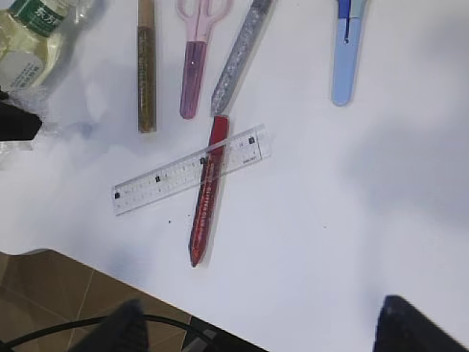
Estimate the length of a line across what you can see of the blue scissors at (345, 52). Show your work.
Physical size ≈ 1.8 cm
Opposite edges: (335, 52), (358, 53)
Size in the image = sqrt((358 - 335)^2 + (53 - 52)^2) = 23 px
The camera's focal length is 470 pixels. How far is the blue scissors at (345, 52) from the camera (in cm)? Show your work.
Depth = focal length * physical size / size in the image = 470 * 1.8 / 23 = 36.8 cm
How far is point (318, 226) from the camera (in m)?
0.37
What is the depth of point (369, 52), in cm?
37.0
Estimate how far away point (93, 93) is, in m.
0.47
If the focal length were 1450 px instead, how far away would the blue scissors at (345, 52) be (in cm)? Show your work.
Depth = focal length * physical size / size in the image = 1450 * 1.8 / 23 = 113.5 cm
